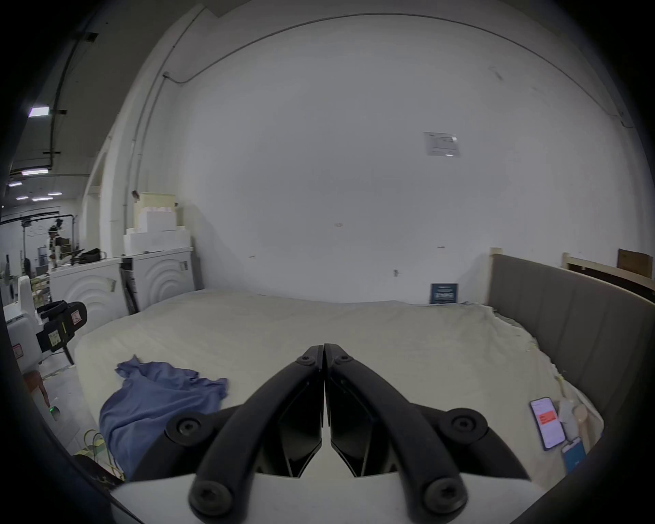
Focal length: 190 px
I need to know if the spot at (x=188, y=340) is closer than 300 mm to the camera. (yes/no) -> no
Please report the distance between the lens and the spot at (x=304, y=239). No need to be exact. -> Estimated at 121 cm.
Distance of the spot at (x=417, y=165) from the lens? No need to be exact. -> It's roughly 96 cm from the lens.
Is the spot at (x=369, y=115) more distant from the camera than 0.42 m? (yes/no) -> yes
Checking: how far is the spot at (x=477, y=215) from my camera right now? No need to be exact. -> I'd say 90 cm.
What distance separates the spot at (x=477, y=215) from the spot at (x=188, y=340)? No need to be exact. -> About 159 cm.
